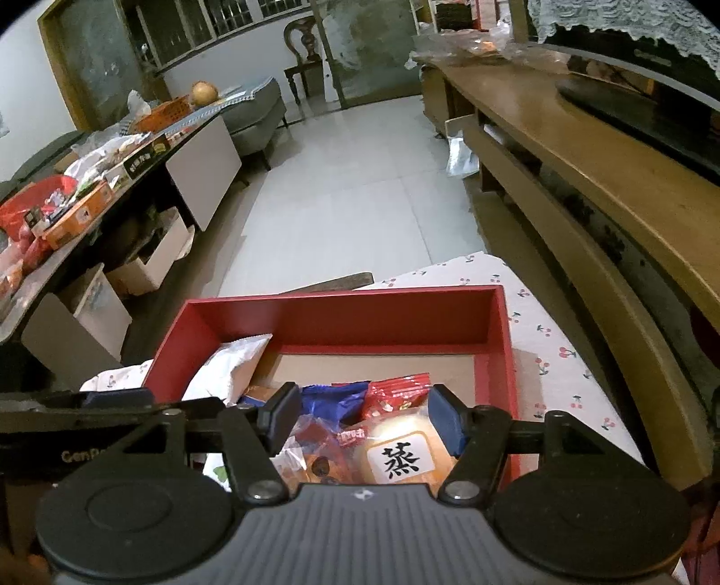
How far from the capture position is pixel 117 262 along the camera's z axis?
0.701 m

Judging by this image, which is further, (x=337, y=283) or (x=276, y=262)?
(x=276, y=262)

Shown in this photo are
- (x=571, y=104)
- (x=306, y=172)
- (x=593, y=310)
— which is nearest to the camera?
(x=593, y=310)

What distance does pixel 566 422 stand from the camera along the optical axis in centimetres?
7.7

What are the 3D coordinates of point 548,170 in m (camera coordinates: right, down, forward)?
(0.228, -0.176, 0.338)

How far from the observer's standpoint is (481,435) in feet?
0.256

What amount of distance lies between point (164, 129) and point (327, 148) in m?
0.826

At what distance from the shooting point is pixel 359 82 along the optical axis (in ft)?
6.689

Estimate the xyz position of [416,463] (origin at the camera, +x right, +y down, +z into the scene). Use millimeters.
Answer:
(28, 78, 162)

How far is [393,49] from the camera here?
1834 millimetres

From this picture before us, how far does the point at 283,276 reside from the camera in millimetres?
872

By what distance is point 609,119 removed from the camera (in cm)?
28.8

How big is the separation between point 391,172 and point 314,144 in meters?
0.681

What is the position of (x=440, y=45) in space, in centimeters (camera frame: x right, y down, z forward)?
(22.6, -77.7, 72.1)

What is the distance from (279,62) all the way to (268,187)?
7.749 ft

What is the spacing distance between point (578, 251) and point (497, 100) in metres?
0.282

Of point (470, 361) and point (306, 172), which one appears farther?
point (306, 172)

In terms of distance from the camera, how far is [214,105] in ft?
3.984

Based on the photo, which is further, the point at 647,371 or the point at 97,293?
the point at 97,293

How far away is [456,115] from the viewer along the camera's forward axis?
90.6cm

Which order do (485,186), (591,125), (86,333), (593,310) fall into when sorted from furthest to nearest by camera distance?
1. (485,186)
2. (86,333)
3. (591,125)
4. (593,310)

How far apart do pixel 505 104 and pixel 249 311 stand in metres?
0.431

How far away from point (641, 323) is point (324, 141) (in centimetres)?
171.6
